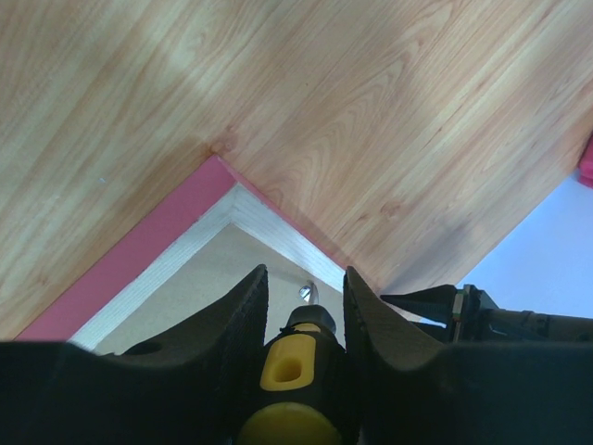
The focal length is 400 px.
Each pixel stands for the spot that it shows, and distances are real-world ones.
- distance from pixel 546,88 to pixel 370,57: 225 mm
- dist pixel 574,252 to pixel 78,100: 704 mm
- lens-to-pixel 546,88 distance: 313 mm
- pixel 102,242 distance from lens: 158 mm
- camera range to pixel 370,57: 173 mm
